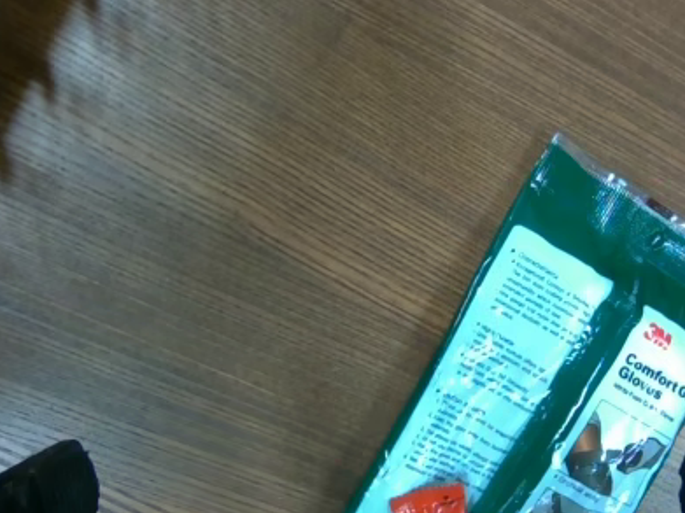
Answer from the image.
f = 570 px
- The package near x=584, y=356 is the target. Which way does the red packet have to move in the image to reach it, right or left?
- Right.
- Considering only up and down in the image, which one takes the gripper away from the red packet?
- Up.
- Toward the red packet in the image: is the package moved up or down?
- Down.
